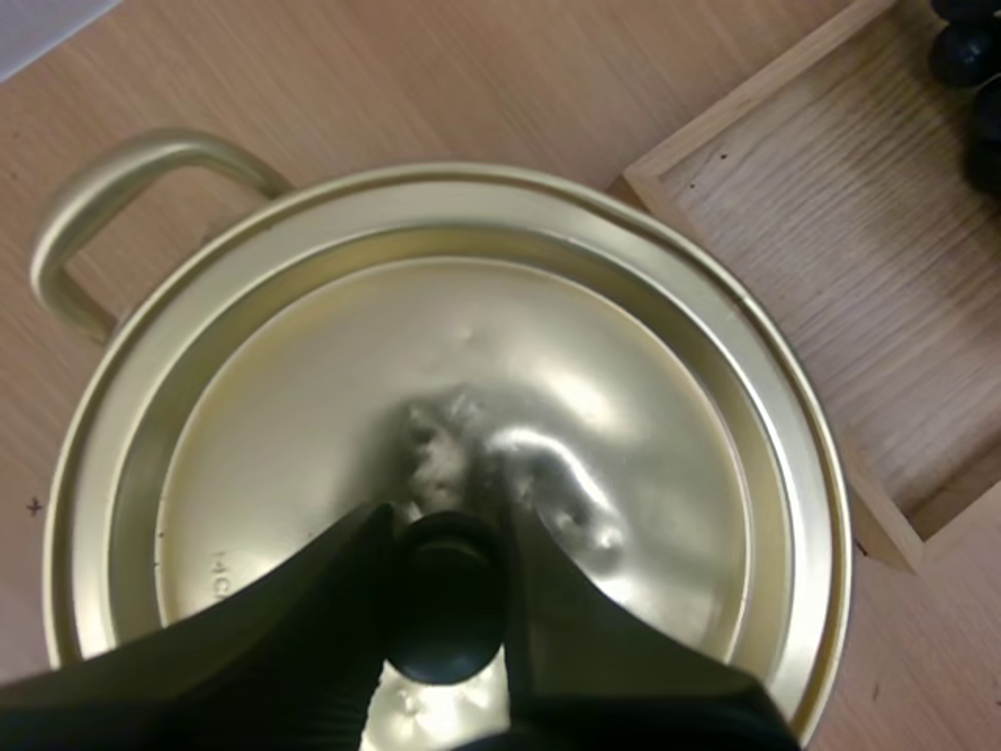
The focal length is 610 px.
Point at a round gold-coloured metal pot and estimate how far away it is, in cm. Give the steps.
Pixel: (498, 301)
Endpoints: (85, 394), (839, 471)
Span in pixels = √((839 - 85)² + (471 - 394)²) = 758 px
Real span ≈ 16.6 cm
Distance from the camera = focal length × real span / span in pixels = 610 × 16.6 / 758 = 13.4 cm
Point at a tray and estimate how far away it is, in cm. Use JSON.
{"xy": [815, 179], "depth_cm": 20.9}
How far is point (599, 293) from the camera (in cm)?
13.9
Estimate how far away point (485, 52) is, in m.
0.21
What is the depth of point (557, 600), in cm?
8.0
